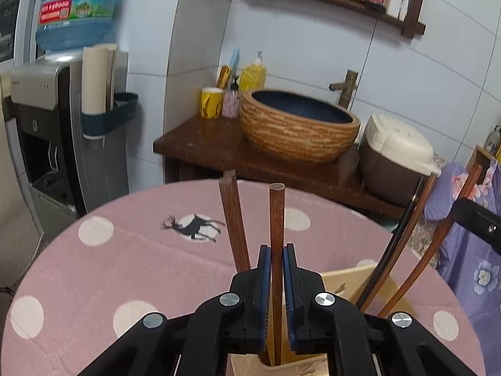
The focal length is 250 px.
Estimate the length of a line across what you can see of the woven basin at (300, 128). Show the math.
True size ≈ 34.4 cm
Edges: (238, 115), (353, 141)
Size in pixels = √((353 - 238)² + (141 - 115)²) = 118 px
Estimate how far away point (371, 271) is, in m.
0.21
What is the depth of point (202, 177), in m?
0.73
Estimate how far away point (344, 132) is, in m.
0.65
